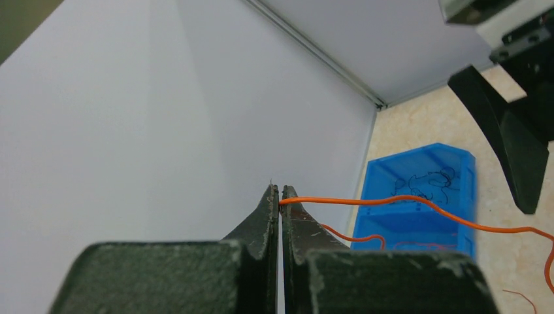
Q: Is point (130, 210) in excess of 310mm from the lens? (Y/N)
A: Y
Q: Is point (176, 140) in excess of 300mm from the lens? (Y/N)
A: Y
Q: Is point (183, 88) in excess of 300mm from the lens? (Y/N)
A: Y
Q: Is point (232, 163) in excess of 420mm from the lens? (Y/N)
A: Y
